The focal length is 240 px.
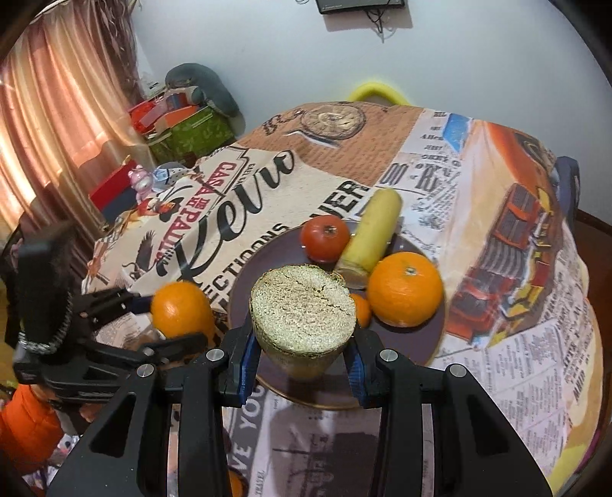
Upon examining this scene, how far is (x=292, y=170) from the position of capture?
36.2 centimetres

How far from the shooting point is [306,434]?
140 millimetres

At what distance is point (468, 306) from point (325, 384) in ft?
0.463

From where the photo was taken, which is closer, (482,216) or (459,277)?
(459,277)

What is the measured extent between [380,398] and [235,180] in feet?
1.289

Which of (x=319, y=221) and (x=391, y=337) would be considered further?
(x=319, y=221)

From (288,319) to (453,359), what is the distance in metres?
0.154

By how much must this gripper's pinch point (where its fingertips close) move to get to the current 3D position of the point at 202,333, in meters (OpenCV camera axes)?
(-0.073, 0.024, 0.030)

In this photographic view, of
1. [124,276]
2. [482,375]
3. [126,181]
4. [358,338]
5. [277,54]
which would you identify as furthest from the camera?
[277,54]

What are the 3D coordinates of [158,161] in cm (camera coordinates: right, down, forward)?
(-97.3, -63.8, 134.6)

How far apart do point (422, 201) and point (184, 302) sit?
28.0 centimetres

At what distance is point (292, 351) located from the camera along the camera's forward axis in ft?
0.251

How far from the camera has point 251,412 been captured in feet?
0.523

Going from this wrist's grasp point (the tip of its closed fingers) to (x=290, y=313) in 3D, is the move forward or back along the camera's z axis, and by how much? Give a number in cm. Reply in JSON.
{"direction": "back", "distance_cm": 4.2}

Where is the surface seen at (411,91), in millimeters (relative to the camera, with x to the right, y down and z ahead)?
(540, -777, 848)

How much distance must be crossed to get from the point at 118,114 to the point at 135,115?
0.520ft

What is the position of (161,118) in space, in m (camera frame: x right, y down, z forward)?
(-0.817, -0.803, 1.063)

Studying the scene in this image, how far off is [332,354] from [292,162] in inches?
13.24

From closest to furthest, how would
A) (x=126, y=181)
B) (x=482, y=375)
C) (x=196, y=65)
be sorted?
(x=482, y=375)
(x=126, y=181)
(x=196, y=65)

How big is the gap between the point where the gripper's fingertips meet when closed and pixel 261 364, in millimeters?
71

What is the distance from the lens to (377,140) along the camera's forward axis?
36.7 cm

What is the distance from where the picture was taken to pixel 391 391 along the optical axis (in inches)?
2.30

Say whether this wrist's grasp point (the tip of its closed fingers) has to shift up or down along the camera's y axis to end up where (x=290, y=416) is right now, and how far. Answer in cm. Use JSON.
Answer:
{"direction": "down", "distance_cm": 9.0}

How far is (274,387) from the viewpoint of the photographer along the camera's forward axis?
0.151m

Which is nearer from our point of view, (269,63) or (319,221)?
(319,221)

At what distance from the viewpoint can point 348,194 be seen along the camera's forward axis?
311mm

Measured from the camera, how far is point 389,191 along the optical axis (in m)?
0.228
